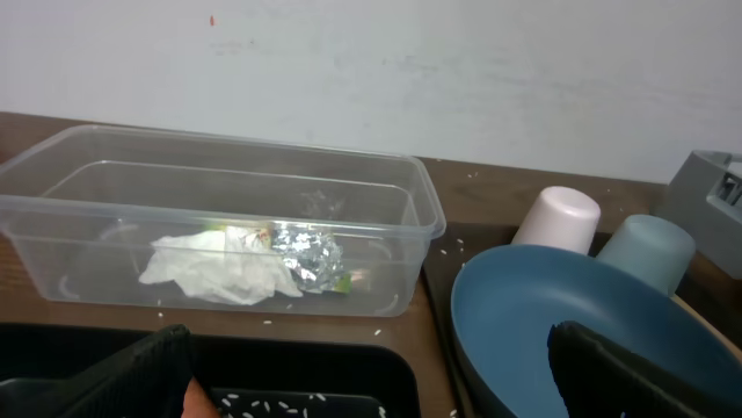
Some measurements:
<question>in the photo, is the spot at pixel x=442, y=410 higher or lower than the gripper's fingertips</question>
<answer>lower</answer>
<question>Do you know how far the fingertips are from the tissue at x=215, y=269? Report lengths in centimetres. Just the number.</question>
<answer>21</answer>
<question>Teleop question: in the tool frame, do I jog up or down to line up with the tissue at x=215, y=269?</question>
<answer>down</answer>
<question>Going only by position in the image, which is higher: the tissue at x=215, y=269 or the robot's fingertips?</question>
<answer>the tissue at x=215, y=269</answer>
